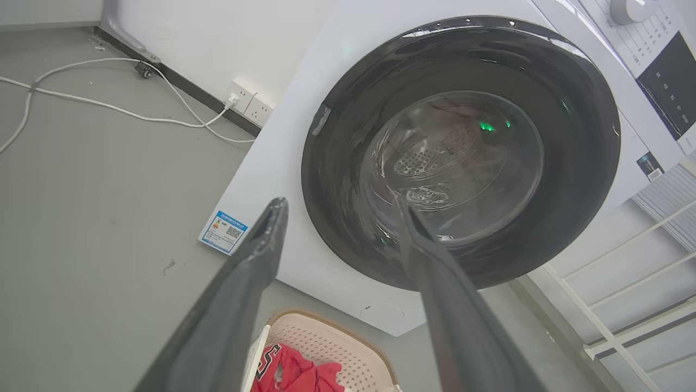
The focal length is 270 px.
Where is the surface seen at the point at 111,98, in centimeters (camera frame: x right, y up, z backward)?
(-73.7, 27.8, -80.6)

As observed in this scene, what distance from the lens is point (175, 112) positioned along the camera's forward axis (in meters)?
0.95

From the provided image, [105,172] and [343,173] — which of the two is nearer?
[343,173]

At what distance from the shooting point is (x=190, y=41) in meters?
0.96

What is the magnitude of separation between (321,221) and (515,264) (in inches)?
14.94

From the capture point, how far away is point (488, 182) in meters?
0.50

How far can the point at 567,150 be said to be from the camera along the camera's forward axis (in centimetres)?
39.6

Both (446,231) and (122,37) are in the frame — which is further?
(122,37)

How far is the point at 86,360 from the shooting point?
39.3 centimetres

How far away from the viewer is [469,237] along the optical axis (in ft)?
1.73

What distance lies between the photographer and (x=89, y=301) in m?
0.45

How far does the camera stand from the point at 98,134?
2.271ft

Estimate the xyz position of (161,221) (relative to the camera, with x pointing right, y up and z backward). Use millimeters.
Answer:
(-447, -83, -632)

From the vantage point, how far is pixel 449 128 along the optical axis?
45.7 centimetres

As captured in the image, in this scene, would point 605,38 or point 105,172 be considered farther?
point 105,172

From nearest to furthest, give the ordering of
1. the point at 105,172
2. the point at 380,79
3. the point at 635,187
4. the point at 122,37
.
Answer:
the point at 380,79
the point at 635,187
the point at 105,172
the point at 122,37

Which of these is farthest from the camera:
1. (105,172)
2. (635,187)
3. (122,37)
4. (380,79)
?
(122,37)

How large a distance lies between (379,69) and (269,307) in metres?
0.57

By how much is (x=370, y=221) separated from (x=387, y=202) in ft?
0.18

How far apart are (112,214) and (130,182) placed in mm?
110

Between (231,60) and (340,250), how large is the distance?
0.87 metres

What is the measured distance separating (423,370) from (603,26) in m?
0.90

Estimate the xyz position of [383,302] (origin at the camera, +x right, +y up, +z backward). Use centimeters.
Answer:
(9.6, -30.2, -69.5)
